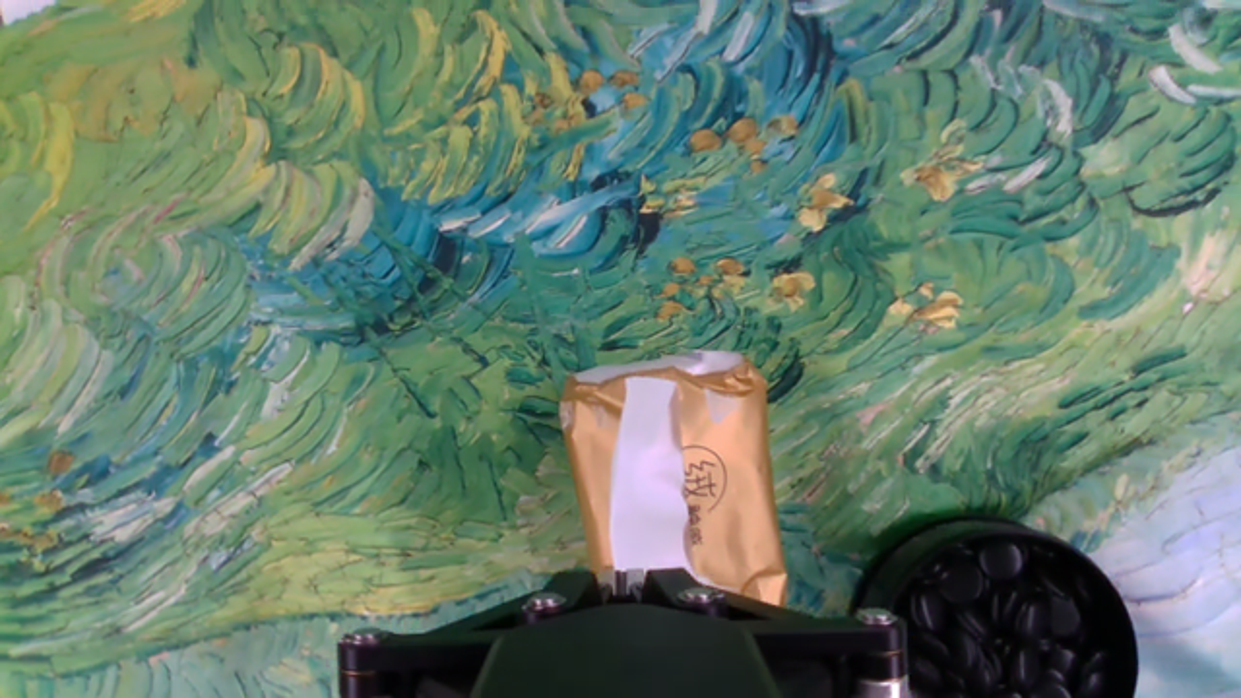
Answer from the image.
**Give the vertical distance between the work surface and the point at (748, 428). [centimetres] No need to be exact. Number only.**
5

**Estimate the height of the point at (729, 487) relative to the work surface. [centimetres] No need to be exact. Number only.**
6

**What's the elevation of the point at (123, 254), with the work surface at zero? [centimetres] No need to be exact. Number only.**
0

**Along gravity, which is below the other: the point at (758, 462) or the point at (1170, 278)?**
point at (1170, 278)

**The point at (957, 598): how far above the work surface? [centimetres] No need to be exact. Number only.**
4

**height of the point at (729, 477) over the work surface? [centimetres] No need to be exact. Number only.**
6

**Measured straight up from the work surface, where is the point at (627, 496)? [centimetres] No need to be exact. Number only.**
10

